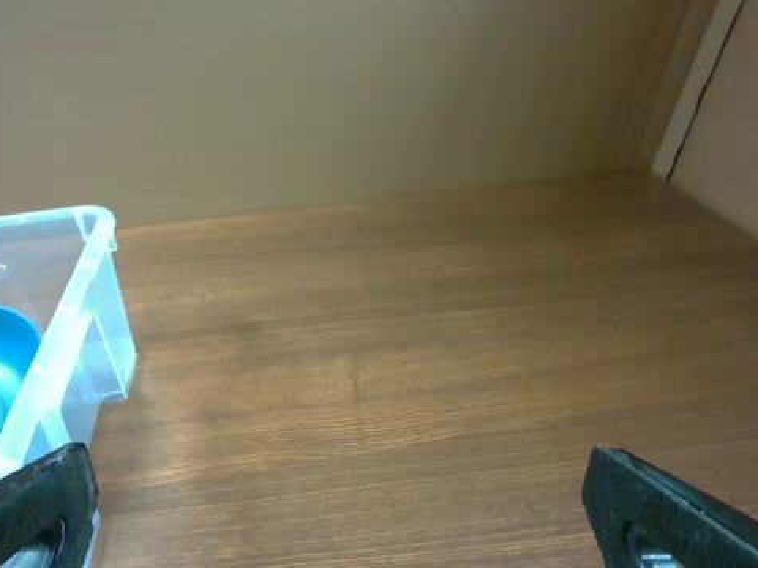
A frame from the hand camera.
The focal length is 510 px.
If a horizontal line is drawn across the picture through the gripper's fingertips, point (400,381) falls above it.
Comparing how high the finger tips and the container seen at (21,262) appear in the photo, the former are lower.
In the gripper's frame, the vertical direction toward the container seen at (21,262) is down.
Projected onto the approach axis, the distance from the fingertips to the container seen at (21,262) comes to 31.1 centimetres.
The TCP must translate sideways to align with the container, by 27.3 centimetres left.
